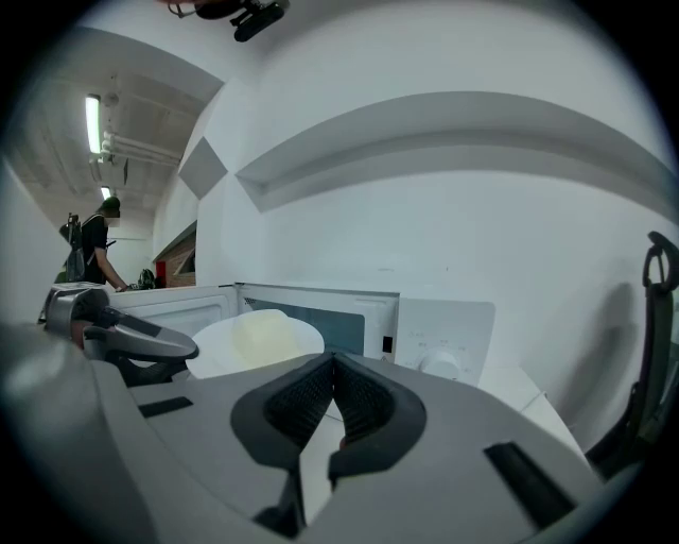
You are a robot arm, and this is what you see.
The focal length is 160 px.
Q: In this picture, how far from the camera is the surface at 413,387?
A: About 6.2 cm
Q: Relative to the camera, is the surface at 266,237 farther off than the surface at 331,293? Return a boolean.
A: True
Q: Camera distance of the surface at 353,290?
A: About 20.6 cm
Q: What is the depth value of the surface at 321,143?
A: About 47.2 cm
